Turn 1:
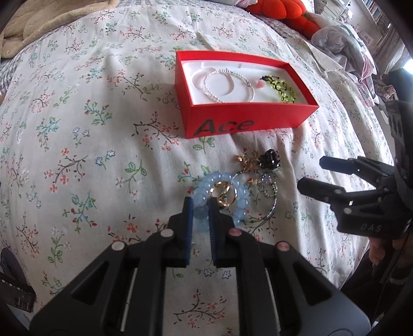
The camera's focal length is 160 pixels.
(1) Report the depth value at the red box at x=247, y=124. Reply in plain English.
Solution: The red box at x=247, y=124 lies at roughly 17.4 cm from the camera.
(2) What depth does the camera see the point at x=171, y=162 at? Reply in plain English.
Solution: Seen from the camera, the point at x=171, y=162 lies at a depth of 15.8 cm.
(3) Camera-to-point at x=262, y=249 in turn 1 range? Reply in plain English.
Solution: From the lens, the point at x=262, y=249 in turn 1 is about 6.8 cm away.
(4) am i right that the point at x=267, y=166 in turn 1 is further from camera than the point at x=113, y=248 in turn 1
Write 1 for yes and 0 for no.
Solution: 1
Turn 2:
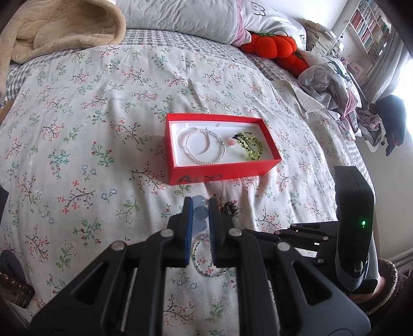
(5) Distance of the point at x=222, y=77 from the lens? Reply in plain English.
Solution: The point at x=222, y=77 is at a depth of 42.5 cm.
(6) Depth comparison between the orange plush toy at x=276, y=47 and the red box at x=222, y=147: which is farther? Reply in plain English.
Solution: Out of the orange plush toy at x=276, y=47 and the red box at x=222, y=147, the one further from the camera is the orange plush toy.
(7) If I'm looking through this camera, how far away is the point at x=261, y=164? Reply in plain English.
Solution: Measured from the camera, the point at x=261, y=164 is 23.2 cm away.
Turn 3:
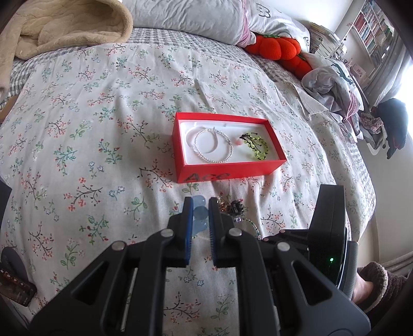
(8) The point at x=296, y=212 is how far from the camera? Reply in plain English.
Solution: The point at x=296, y=212 is at a depth of 27.4 cm.
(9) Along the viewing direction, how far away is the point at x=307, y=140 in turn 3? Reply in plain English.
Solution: The camera sees the point at x=307, y=140 in turn 3 at a depth of 41.3 cm.
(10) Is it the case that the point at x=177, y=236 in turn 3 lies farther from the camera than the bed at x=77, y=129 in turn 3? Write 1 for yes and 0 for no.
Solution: 0
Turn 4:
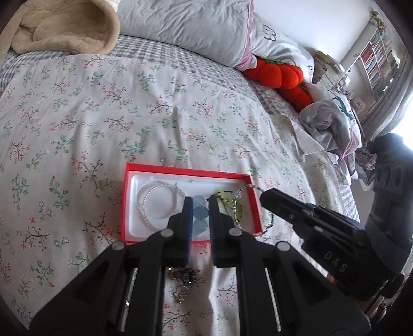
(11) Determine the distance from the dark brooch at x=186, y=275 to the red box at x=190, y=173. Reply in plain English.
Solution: The red box at x=190, y=173 lies at a distance from the dark brooch at x=186, y=275 of about 13.9 cm.
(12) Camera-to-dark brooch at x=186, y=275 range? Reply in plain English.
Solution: Along the camera's viewing axis, the dark brooch at x=186, y=275 is 16.7 cm out.
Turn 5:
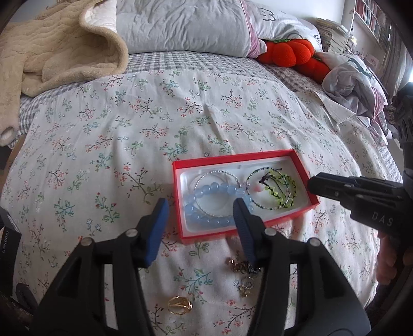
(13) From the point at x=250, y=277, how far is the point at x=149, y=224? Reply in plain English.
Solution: Between the point at x=250, y=277 and the point at x=149, y=224, the distance is 16.4 cm.
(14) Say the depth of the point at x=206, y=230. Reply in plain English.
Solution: Seen from the camera, the point at x=206, y=230 lies at a depth of 14.6 cm.
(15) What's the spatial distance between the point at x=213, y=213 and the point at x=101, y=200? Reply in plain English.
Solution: The point at x=213, y=213 and the point at x=101, y=200 are 16.1 cm apart.
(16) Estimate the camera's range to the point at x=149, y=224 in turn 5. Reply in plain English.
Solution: The depth at the point at x=149, y=224 in turn 5 is 8.5 cm.
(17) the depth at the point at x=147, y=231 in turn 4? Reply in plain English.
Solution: Along the camera's viewing axis, the point at x=147, y=231 in turn 4 is 16.1 cm out.
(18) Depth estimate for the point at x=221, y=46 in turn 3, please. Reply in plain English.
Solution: The distance between the lens and the point at x=221, y=46 in turn 3 is 56.0 cm.
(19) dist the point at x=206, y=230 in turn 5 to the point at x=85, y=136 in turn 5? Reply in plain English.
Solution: The distance of the point at x=206, y=230 in turn 5 from the point at x=85, y=136 in turn 5 is about 29.9 cm.
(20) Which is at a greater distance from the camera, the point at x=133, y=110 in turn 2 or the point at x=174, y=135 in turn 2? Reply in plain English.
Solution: Of the point at x=133, y=110 in turn 2 and the point at x=174, y=135 in turn 2, the more distant from the viewpoint is the point at x=133, y=110 in turn 2.
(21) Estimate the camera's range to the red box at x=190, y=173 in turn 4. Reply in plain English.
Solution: The camera is separated from the red box at x=190, y=173 in turn 4 by 20.9 cm.
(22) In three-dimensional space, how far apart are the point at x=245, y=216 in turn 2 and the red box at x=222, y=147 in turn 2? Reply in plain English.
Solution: Taking depth into account, the point at x=245, y=216 in turn 2 and the red box at x=222, y=147 in turn 2 are 11.6 cm apart.
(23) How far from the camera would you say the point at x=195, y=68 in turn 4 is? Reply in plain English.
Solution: The point at x=195, y=68 in turn 4 is at a depth of 44.4 cm.
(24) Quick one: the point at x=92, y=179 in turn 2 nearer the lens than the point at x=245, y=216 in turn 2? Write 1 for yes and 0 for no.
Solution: 1
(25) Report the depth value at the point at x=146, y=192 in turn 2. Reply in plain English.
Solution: The depth of the point at x=146, y=192 in turn 2 is 21.0 cm.
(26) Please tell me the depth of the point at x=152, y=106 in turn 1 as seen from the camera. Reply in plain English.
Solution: Looking through the camera, the point at x=152, y=106 in turn 1 is about 17.9 cm away.
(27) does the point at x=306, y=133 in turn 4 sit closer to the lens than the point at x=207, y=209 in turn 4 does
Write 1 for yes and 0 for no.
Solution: 0
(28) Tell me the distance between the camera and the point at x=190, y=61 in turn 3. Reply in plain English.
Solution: The range from the camera to the point at x=190, y=61 in turn 3 is 38.6 cm.
